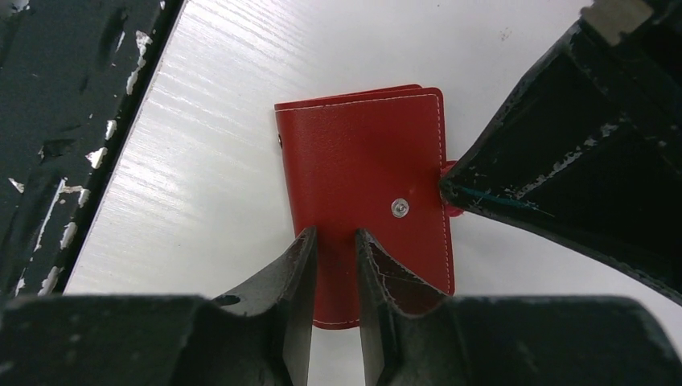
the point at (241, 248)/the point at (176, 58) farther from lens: The point at (241, 248).
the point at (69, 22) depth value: 128 mm.
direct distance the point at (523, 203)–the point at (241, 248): 119 mm.
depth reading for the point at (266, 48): 150 mm.
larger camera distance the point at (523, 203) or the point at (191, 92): The point at (191, 92).
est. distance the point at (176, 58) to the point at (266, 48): 37 mm.
